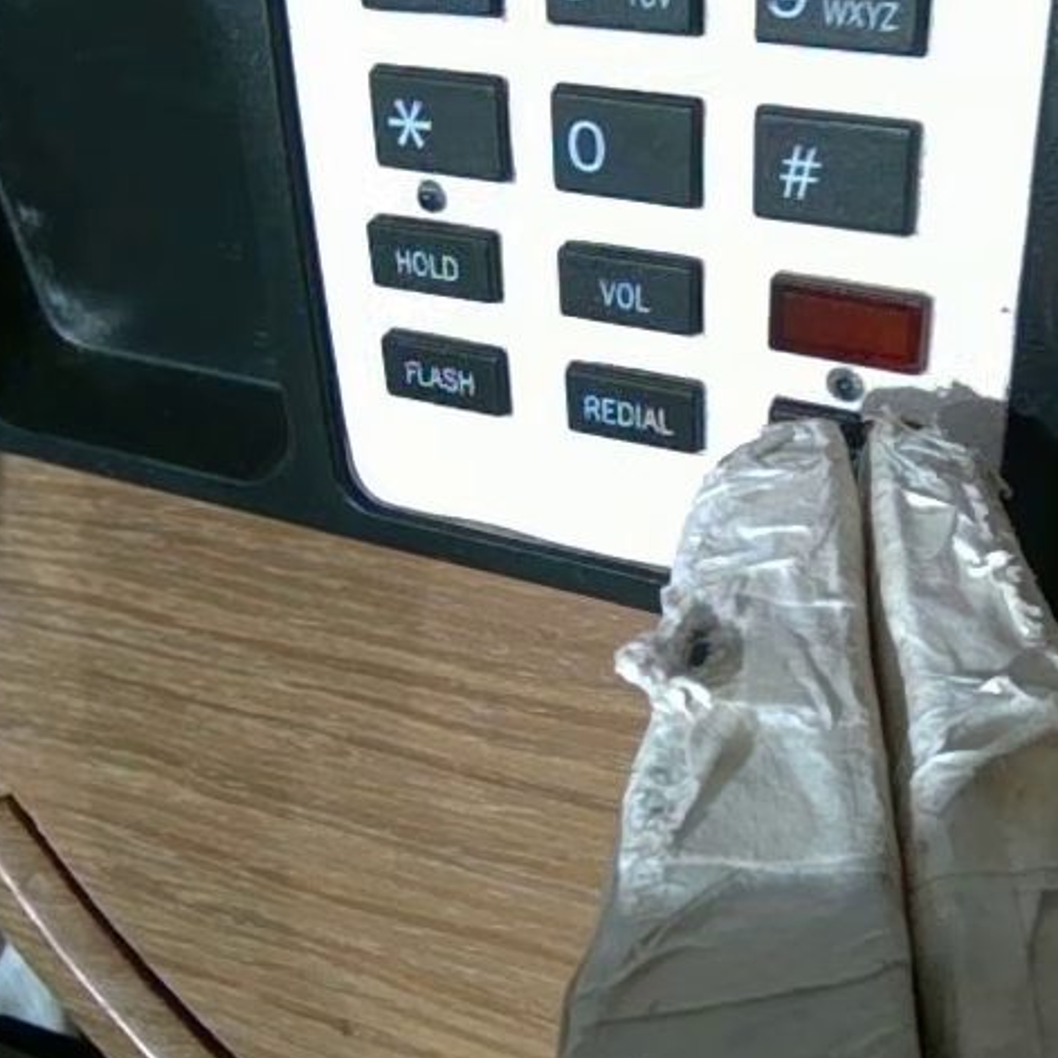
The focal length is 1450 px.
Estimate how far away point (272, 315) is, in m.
0.162
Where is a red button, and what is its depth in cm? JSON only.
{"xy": [845, 322], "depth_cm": 13.3}
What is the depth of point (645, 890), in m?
0.088
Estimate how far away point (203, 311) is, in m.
0.176
